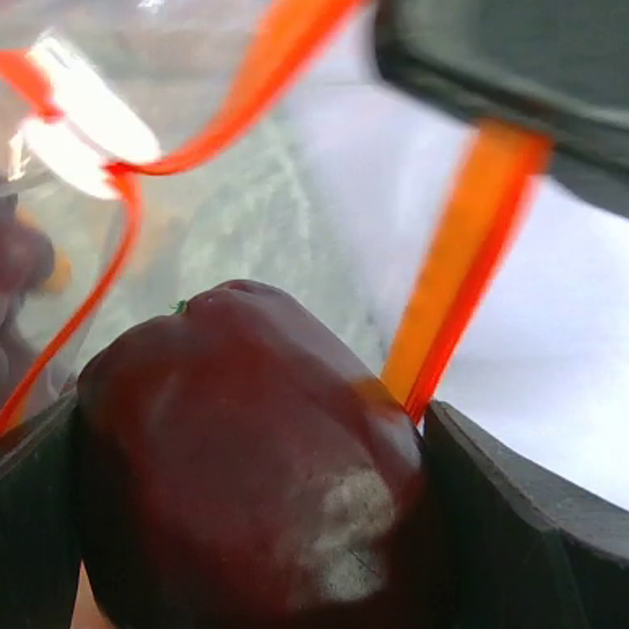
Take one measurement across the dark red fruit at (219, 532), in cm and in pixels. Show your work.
Real size: about 6.6 cm
Edges: (96, 594), (419, 433)
Size in the image = sqrt((419 - 96)^2 + (594 - 433)^2) = 361 px
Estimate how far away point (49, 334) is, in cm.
35.8
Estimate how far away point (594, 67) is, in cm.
8.1
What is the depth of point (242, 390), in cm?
11.1
